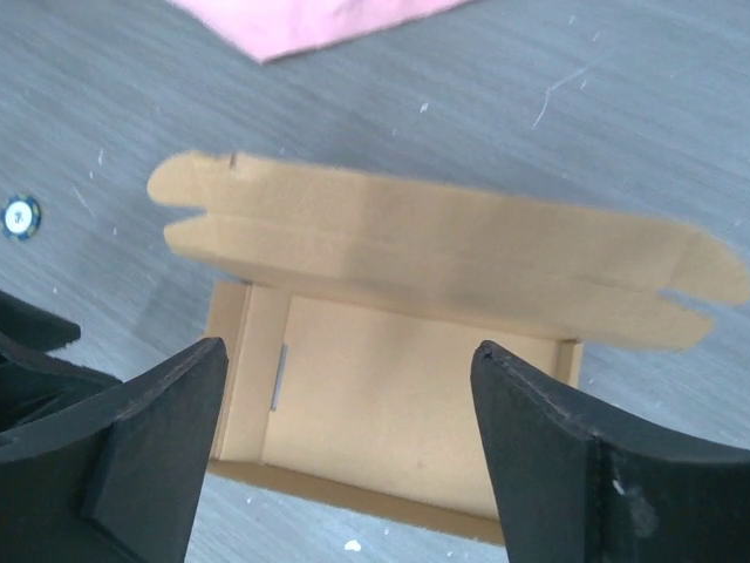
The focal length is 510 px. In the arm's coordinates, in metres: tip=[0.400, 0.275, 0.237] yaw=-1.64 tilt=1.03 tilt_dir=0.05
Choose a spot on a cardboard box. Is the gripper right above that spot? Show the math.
Cardboard box: pixel (396, 270)
Going straight down, the gripper lands at: (409, 354)
Error right in the picture ≈ 0.007 m, after correcting for the viewing angle (in raw pixels, the point is left of the landing spot)
Error up in the picture ≈ 0.037 m
Picture right, in the arm's axes = (cos(yaw), sin(yaw)) = (cos(-1.64), sin(-1.64)) = (-0.069, -0.998)
Picture up, in the arm's axes = (-sin(yaw), cos(yaw)) = (0.998, -0.069)
Move = error right * picture right + error up * picture up = 0.007 * (-0.069, -0.998) + 0.037 * (0.998, -0.069) = (0.036, -0.010) m
New position = tip + move = (0.400, 0.275) + (0.036, -0.010) = (0.436, 0.265) m
Distance to move = sqrt(0.036^2 + (-0.010)^2) = 0.037 m
Lined up (within 0.02 m)? 0.037 >= 0.02, so no
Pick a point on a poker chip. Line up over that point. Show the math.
Poker chip: pixel (20, 211)
Going straight down, the gripper lands at: (409, 354)
Error right in the picture ≈ -0.334 m
Error up in the picture ≈ 0.124 m
Picture right, in the arm's axes = (cos(yaw), sin(yaw)) = (cos(-1.64), sin(-1.64)) = (-0.069, -0.998)
Picture up, in the arm's axes = (-sin(yaw), cos(yaw)) = (0.998, -0.069)
Move = error right * picture right + error up * picture up = -0.334 * (-0.069, -0.998) + 0.124 * (0.998, -0.069) = (0.147, 0.325) m
New position = tip + move = (0.400, 0.275) + (0.147, 0.325) = (0.547, 0.600) m
Distance to move = sqrt(0.147^2 + 0.325^2) = 0.357 m
Already lined up (within 0.02 m)? 0.357 >= 0.02, so no
